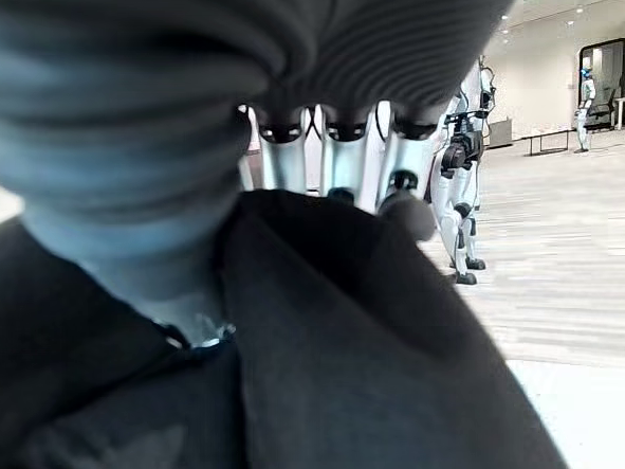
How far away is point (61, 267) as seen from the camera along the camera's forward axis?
0.238 feet

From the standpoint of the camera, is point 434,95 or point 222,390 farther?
point 434,95

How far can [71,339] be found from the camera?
0.072 metres

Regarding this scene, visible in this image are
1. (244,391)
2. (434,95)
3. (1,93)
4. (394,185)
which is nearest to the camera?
(1,93)

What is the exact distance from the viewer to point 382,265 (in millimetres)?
82

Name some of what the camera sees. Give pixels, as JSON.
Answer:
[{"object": "black cloth", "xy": [330, 379]}]

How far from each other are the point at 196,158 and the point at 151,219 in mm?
15

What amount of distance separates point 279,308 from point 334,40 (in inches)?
2.32

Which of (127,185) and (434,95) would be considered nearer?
(127,185)

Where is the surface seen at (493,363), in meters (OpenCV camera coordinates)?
(0.041, 0.030, 0.076)

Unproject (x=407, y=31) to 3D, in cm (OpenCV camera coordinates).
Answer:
(2.1, -4.5, 7.8)

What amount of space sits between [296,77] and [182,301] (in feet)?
0.202

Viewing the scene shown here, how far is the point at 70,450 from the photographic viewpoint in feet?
0.217

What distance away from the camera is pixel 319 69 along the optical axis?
84mm

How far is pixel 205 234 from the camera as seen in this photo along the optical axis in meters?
0.074

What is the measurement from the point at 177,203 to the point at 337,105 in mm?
60

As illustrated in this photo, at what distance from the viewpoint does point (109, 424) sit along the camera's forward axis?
0.069m

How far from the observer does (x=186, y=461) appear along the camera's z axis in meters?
0.066
